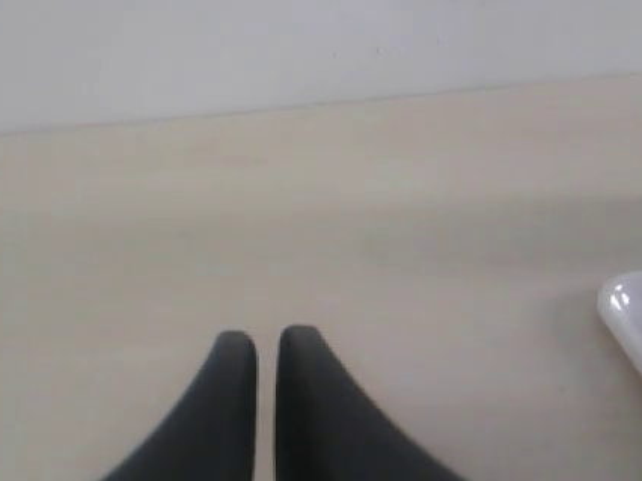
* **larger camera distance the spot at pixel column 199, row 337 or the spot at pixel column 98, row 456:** the spot at pixel column 199, row 337
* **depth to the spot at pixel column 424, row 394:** 374 millimeters
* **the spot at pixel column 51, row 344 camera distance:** 423 millimeters
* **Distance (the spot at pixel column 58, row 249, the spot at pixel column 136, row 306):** 99 millimeters
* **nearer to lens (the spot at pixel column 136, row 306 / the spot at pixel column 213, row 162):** the spot at pixel column 136, row 306
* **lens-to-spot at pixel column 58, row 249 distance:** 508 millimeters
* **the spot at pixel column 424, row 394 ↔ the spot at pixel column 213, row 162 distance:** 304 millimeters
